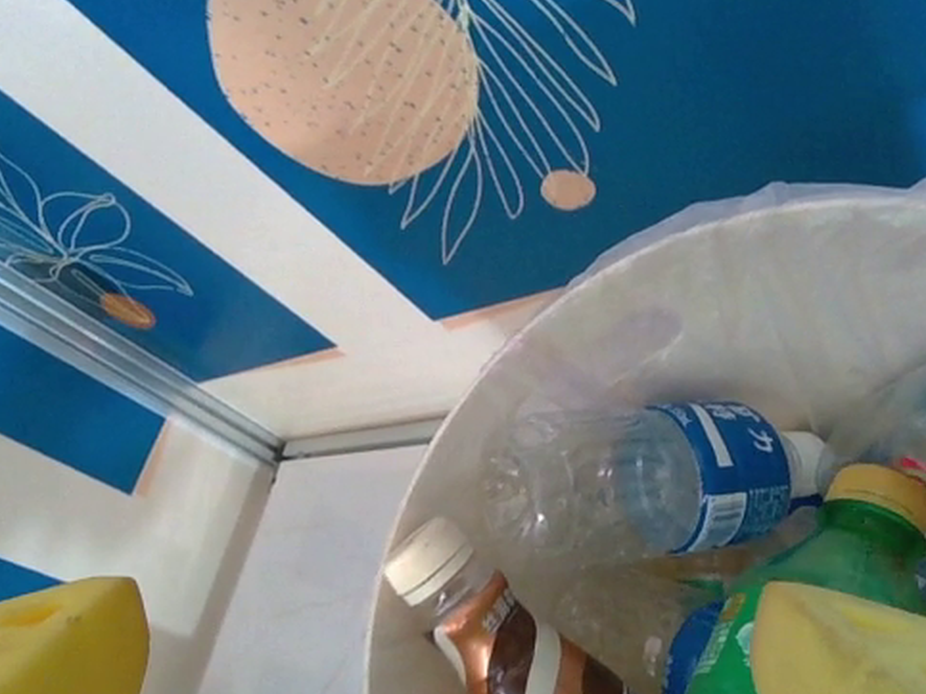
If this photo were flipped vertically, which side of the white cap at (432, 556) would the yellow cap at (896, 491) appear on, right or left?
a. right
b. left
a
Reading this image like a line of English text, which would you reach first, the white cap at (432, 556) or the yellow cap at (896, 491)?
a. the yellow cap
b. the white cap
b
